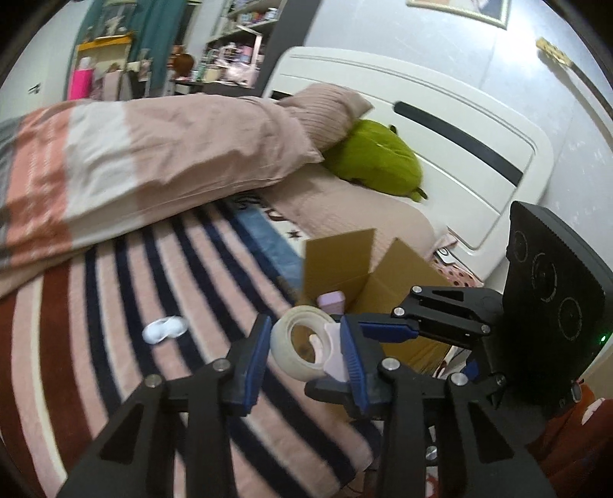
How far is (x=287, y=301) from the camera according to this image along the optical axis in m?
0.406

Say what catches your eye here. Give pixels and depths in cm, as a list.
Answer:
- open cardboard box (368, 275): 35.3 cm
- striped blanket (160, 290): 33.4 cm

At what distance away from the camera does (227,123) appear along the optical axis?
17.94 inches

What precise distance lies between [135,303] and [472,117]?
3.332ft

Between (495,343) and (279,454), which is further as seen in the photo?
(279,454)

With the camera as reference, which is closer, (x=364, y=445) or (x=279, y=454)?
(x=279, y=454)

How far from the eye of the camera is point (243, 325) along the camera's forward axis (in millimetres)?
341

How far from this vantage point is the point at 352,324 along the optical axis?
112 mm

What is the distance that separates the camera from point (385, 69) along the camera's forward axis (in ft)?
2.250

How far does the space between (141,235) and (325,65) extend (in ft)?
3.652

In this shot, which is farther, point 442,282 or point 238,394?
point 442,282

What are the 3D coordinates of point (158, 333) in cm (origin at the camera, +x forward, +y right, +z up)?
(26.7, -20.4, -10.2)

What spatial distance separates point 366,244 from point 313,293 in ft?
0.342

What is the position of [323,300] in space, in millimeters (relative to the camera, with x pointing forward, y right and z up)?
(291, 23, -51)

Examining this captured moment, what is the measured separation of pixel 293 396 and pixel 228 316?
0.506 feet

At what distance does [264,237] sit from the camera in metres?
0.522

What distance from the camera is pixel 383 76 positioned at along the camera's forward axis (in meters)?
0.704

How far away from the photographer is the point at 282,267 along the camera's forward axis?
467 millimetres
